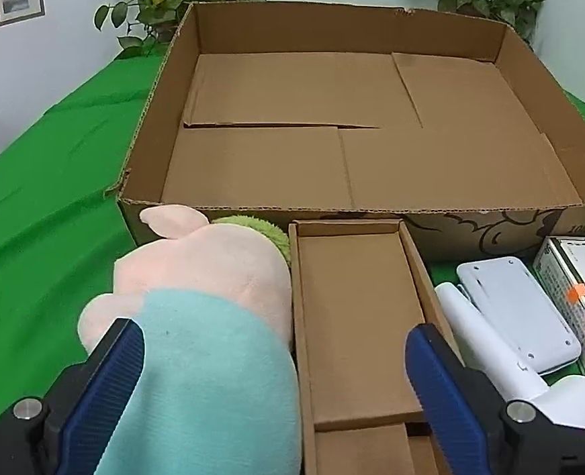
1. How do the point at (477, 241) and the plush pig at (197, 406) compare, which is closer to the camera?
plush pig at (197, 406)
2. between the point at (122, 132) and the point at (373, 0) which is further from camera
point at (373, 0)
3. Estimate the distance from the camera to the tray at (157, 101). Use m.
0.331
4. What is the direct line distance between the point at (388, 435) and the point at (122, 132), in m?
0.503
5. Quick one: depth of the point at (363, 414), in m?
0.180
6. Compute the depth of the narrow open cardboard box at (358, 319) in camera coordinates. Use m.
0.220
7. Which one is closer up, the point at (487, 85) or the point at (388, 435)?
point at (388, 435)
